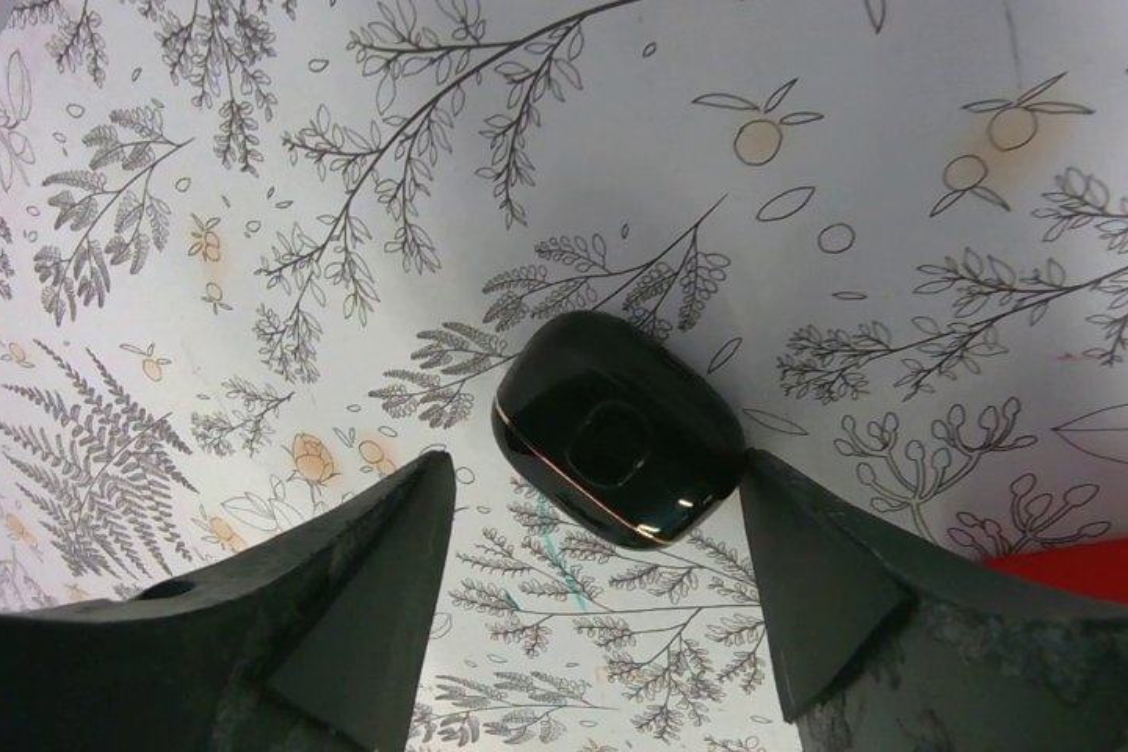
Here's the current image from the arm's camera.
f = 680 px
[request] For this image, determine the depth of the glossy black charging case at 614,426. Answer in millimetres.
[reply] approximately 135 millimetres
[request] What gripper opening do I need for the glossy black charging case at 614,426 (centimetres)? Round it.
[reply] approximately 5 centimetres
